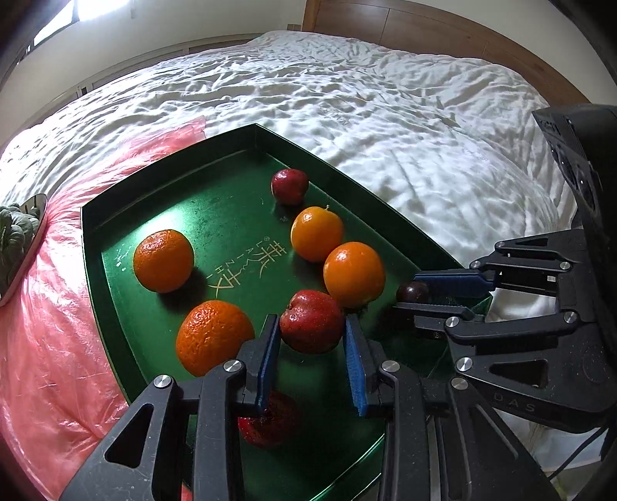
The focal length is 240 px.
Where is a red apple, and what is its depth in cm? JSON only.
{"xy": [311, 322], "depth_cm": 10.4}
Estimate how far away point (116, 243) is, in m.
0.162
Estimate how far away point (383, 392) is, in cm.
6.8
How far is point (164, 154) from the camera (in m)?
0.220
